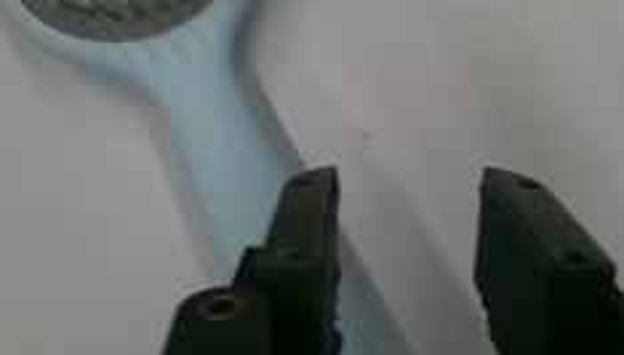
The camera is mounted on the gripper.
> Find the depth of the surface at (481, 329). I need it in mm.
145 mm
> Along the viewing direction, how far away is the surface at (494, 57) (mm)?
161 mm
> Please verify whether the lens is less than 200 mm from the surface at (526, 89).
yes
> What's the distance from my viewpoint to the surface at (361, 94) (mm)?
160 mm
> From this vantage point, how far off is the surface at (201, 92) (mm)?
145 mm
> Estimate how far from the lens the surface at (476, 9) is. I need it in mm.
165 mm
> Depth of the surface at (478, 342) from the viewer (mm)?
144 mm
